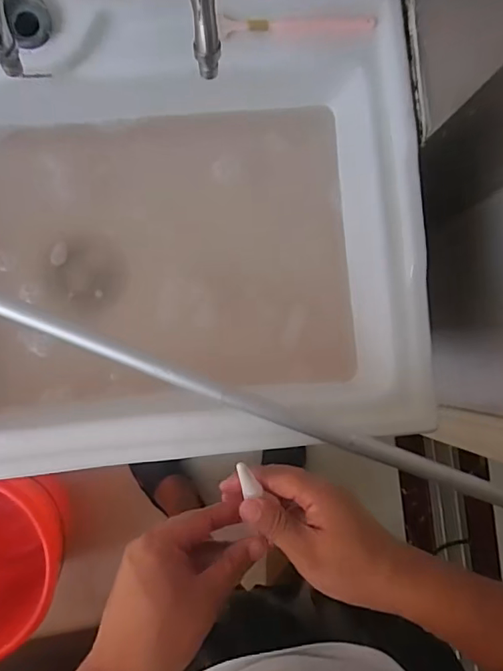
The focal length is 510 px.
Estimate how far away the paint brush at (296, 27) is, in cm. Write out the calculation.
Edges: (218, 27), (374, 27)
Real span across the line of sight ≈ 17.5 cm
Span in pixels = 374 - 218 = 156 px
Depth = focal length · real span / span in pixels = 510 · 17.5 / 156 = 57.2 cm
